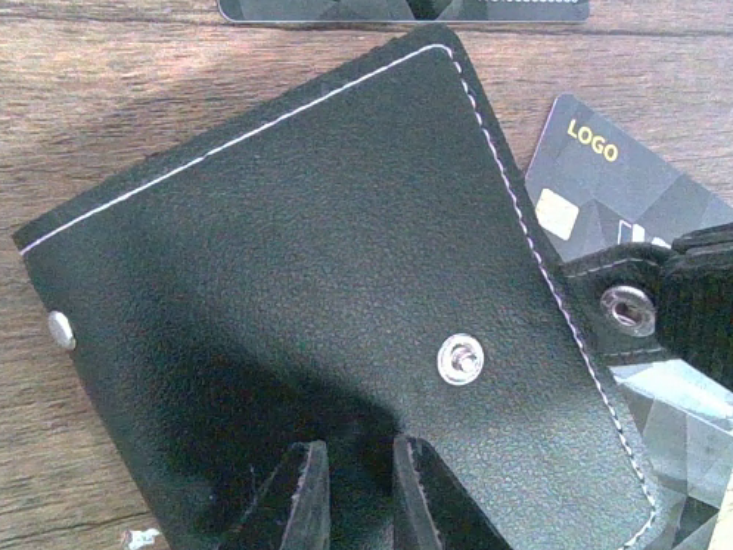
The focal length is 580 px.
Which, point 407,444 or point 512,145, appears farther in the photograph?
point 512,145

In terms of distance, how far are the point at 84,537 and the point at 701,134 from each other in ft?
0.54

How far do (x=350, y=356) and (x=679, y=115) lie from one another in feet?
0.36

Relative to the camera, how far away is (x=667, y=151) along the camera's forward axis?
0.468 feet

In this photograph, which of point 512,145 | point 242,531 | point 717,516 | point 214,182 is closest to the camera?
point 242,531

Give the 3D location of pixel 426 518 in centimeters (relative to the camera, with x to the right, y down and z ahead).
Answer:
(0.7, 2.8, 6.7)

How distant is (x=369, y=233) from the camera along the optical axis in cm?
9.3

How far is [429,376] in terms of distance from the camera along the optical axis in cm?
9.7

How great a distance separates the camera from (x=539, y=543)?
103 millimetres

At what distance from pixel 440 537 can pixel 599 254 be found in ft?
0.20

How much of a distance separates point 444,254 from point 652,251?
0.03m

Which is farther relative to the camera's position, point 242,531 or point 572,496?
point 572,496

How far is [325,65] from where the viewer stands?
4.37 inches

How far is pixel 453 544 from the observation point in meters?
0.06

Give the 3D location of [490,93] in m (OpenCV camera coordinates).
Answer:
(0.027, -0.039, 0.124)

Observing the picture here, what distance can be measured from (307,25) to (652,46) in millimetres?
88

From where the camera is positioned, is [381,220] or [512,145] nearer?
[381,220]

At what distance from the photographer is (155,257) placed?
0.08 metres

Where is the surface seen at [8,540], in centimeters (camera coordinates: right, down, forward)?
(-5.8, 4.3, 9.3)

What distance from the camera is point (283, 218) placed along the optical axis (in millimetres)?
89

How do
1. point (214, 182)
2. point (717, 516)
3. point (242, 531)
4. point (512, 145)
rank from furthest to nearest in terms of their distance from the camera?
point (717, 516) → point (512, 145) → point (214, 182) → point (242, 531)

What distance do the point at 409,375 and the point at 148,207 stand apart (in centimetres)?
4.9

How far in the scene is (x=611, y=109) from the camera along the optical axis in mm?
136
